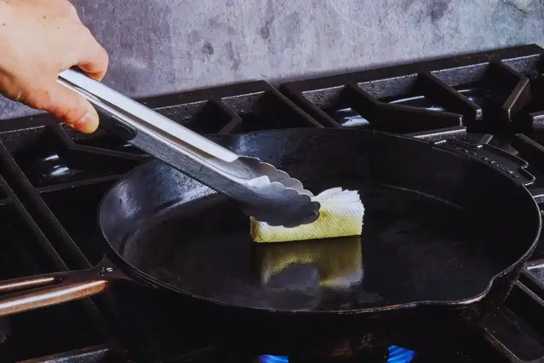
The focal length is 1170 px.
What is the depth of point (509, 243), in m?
0.81
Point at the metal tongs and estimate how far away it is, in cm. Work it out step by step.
Location: (201, 157)
Edges: (60, 78), (314, 220)
Size in the image = √((314 - 60)² + (220 - 78)²) = 291 px
True size ≈ 19.4 cm
Depth = focal length × true size / size in the image = 1170 × 19.4 / 291 = 78.0 cm
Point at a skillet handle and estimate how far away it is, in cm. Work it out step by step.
Location: (491, 158)
Edges: (436, 142), (534, 177)
Size in the image = √((534 - 436)² + (177 - 142)²) = 104 px
True size ≈ 7.7 cm
Depth = focal length × true size / size in the image = 1170 × 7.7 / 104 = 86.6 cm
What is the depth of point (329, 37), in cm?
108.0
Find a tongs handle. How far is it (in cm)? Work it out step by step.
Location: (139, 119)
Edges: (58, 81), (232, 160)
Size in the image = √((232 - 58)² + (160 - 81)²) = 191 px
True size ≈ 12.2 cm
Depth = focal length × true size / size in the image = 1170 × 12.2 / 191 = 74.7 cm
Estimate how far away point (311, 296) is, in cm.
75.8
